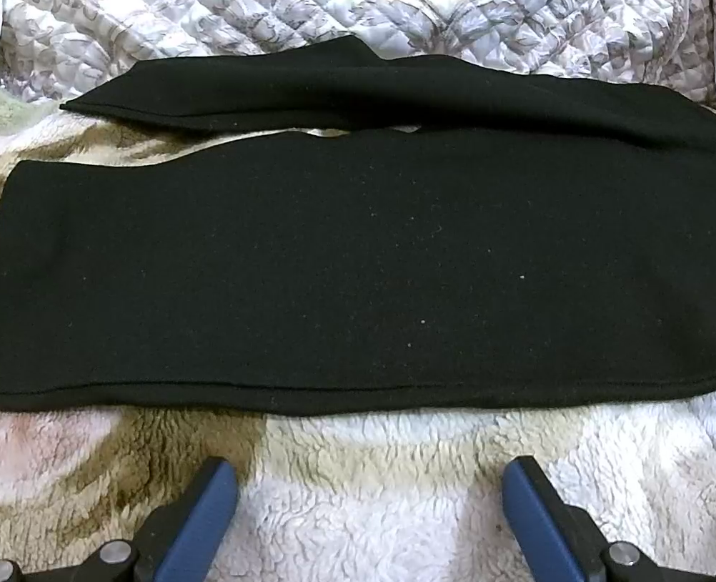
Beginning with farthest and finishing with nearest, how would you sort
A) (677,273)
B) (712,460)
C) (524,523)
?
(677,273), (712,460), (524,523)

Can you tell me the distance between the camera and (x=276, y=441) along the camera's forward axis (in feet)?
0.380

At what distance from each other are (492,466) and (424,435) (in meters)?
0.021

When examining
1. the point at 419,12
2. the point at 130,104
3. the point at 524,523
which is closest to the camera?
the point at 524,523

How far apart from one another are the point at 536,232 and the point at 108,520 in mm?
182

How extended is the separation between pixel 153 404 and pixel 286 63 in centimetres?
24.0

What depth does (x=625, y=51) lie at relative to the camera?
0.380 metres

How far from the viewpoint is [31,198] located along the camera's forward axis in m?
0.187

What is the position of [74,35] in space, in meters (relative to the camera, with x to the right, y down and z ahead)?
(-0.277, -0.264, 0.314)

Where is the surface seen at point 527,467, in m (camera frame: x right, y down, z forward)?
(0.041, 0.042, 0.095)

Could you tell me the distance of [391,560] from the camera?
0.092m

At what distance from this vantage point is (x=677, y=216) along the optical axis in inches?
7.26

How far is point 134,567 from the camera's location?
0.061m

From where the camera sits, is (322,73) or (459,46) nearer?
(322,73)

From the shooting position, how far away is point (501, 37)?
37.6cm

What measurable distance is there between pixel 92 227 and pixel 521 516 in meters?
0.210

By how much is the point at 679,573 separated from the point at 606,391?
7.0 centimetres

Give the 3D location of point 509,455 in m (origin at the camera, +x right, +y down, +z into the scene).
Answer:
(0.043, 0.045, 0.112)

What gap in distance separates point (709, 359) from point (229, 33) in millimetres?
434

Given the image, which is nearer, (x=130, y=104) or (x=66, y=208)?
(x=66, y=208)

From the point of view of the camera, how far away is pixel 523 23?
364 millimetres

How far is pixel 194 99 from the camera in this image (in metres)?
0.251

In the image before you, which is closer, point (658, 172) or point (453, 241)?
point (453, 241)
